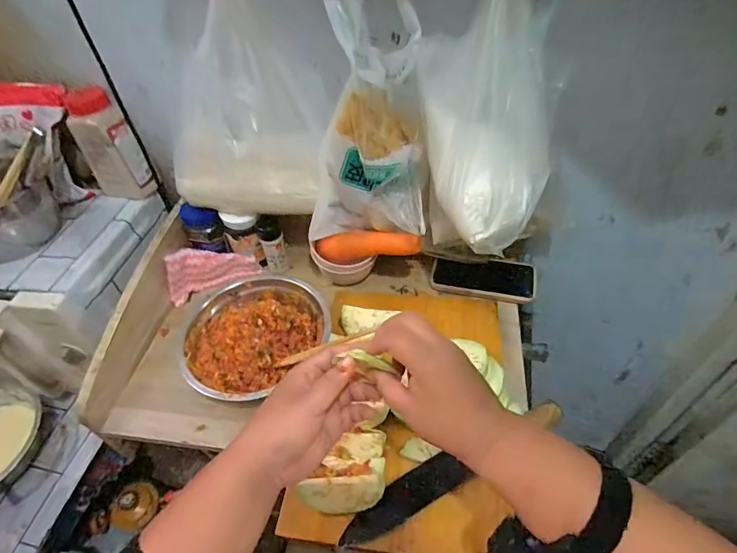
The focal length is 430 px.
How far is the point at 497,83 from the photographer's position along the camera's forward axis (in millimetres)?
471

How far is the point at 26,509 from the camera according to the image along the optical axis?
2.285 ft

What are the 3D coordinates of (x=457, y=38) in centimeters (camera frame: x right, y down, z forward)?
(9.8, -26.2, 47.8)

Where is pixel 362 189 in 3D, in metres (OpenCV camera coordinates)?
(-0.008, -0.125, 0.623)

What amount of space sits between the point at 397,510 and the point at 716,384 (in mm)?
742

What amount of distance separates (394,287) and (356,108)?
0.294 meters

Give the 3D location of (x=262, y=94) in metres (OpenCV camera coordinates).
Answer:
(-0.145, -0.248, 0.592)

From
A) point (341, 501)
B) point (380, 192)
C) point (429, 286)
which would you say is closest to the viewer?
point (341, 501)

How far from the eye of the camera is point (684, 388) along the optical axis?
2.910ft

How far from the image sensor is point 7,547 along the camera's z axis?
656mm

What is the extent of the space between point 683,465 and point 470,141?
0.932m

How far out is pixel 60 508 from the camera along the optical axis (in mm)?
690

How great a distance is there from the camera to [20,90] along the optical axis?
0.713 meters

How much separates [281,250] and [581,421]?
2.617ft

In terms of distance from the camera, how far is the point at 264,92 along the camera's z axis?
1.938 ft

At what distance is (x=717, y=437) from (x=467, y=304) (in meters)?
0.663

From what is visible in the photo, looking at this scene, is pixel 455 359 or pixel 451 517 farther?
pixel 451 517

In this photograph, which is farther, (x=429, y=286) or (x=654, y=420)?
(x=654, y=420)

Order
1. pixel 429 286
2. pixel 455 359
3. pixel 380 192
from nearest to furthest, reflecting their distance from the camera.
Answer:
pixel 455 359 → pixel 380 192 → pixel 429 286

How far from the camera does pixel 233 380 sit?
0.586 m

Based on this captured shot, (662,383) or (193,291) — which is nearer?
(193,291)

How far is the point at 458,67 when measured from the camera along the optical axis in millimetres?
494

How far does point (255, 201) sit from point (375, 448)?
0.390m
